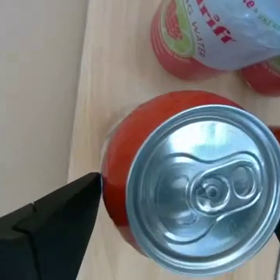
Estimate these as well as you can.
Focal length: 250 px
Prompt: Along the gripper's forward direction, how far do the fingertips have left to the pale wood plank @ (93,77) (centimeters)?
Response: around 9.5 cm

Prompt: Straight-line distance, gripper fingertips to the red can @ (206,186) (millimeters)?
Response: around 31 mm

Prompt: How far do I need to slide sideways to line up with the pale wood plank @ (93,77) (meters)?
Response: left 0.059 m

